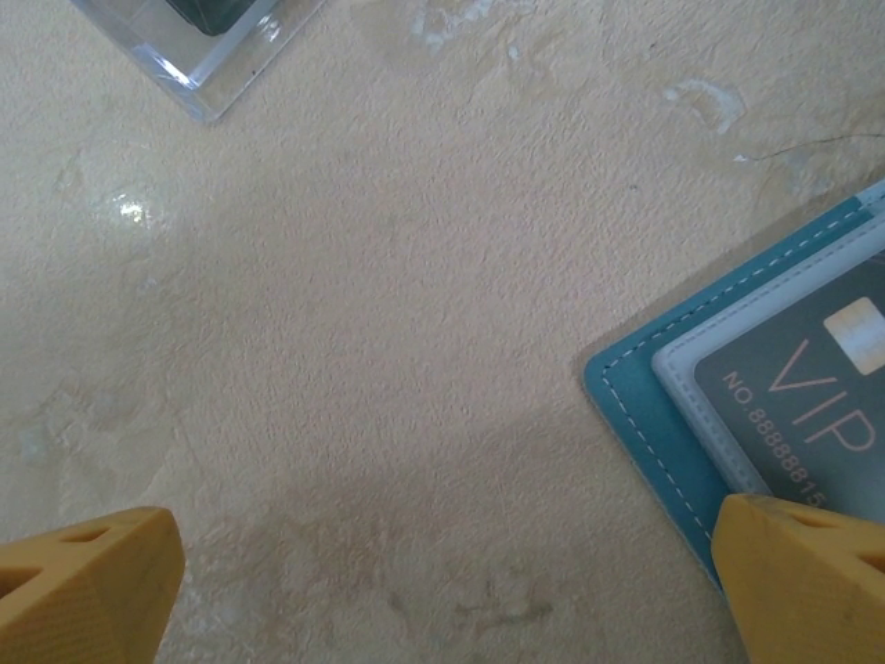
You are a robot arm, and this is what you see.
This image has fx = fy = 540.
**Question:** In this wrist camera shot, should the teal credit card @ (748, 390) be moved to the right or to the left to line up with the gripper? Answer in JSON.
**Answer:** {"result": "left"}

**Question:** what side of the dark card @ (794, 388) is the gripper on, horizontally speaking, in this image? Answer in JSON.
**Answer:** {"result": "left"}

